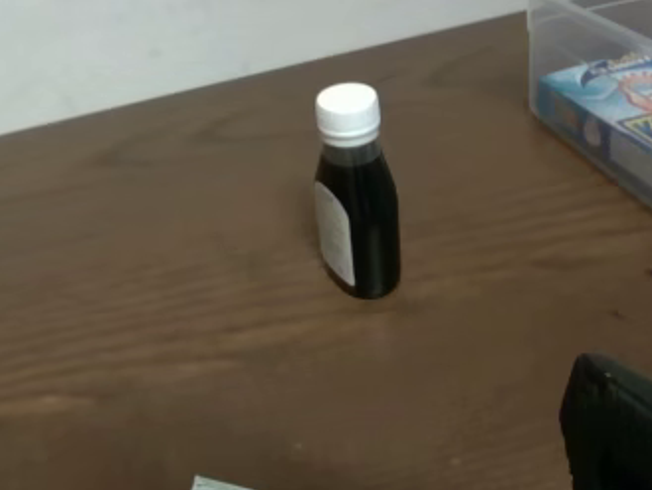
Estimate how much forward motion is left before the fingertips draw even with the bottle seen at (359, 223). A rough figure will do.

about 20 cm

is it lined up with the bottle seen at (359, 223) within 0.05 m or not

no

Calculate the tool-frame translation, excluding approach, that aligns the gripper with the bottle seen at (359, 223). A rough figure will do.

6 cm right; 9 cm down

